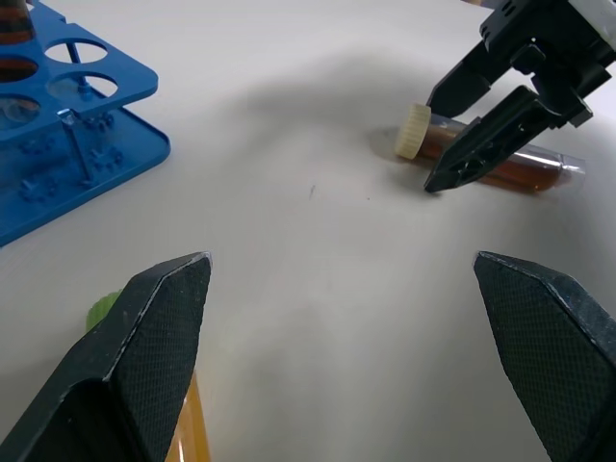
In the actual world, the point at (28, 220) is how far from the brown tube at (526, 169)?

259 millimetres

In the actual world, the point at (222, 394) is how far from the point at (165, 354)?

64 millimetres

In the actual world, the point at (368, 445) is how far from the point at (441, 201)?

137 millimetres

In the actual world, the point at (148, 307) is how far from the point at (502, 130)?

180 millimetres

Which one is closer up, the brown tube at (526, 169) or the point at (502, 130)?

the point at (502, 130)

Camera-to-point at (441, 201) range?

213 millimetres

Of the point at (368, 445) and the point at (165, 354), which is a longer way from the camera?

the point at (368, 445)

